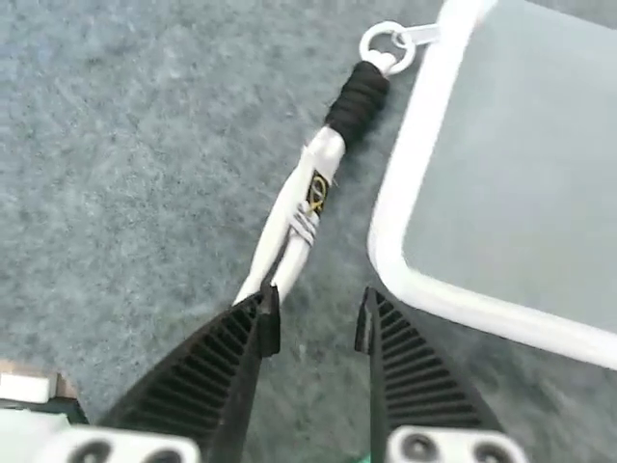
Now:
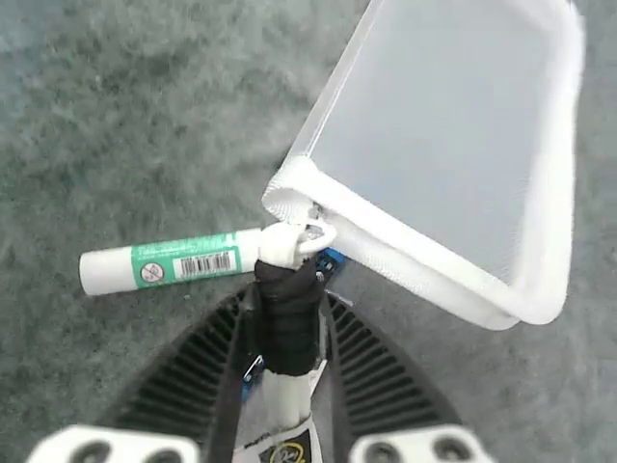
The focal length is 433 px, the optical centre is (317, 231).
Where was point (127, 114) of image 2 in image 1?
[329, 388]
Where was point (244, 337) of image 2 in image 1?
on the gripper
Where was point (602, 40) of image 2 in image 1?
out of view
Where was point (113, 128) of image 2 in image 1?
[312, 405]
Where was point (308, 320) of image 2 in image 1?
moved
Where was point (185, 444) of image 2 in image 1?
on the gripper
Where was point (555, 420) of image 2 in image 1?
out of view
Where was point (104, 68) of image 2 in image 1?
[310, 332]
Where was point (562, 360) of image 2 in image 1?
out of view
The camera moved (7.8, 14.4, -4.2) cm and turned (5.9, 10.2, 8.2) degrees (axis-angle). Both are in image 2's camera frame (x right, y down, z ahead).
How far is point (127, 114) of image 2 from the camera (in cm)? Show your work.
Same point in image 1: (329, 388)
Lens distortion: small
Corrected for the turn = (329, 388) rotated by (-5.9, -10.2, -8.2) degrees = (277, 444)
Shift in y = 444 − 114 = 330 px
Pixels from centre = 444 − 231 = 213 px
Depth = (focal length × move down − pixels from centre × move ahead) ÷ shift = (433 × 14.4 − 213 × (-4.2)) ÷ 330 = (6235.2 − (-894.6)) ÷ 330 = 7129.8 ÷ 330 = 21.6 cm
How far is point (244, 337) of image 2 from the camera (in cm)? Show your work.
Same point in image 1: it moves with the camera, so can't triangulate
Estimated depth ≈ 11.3 cm
